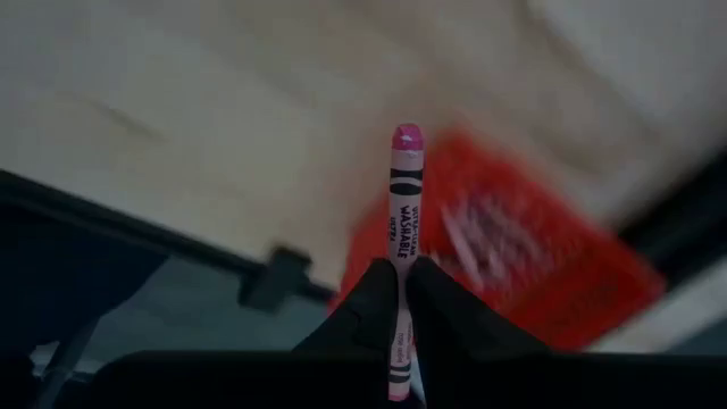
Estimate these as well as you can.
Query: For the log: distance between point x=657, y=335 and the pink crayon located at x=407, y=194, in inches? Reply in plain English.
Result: From point x=657, y=335 to the pink crayon located at x=407, y=194 it is 13.0in.
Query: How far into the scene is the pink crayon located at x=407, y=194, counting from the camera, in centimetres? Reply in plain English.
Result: In camera coordinates, the pink crayon located at x=407, y=194 has a depth of 9.1cm.
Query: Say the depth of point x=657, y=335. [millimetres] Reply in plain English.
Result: Looking through the camera, point x=657, y=335 is about 303mm away.
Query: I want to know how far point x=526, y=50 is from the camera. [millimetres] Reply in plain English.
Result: In this image, the depth of point x=526, y=50 is roughly 162mm.
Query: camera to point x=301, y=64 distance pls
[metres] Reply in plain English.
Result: From the viewpoint of this photo, point x=301, y=64 is 0.157m away.
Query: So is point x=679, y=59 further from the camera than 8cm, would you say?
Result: yes
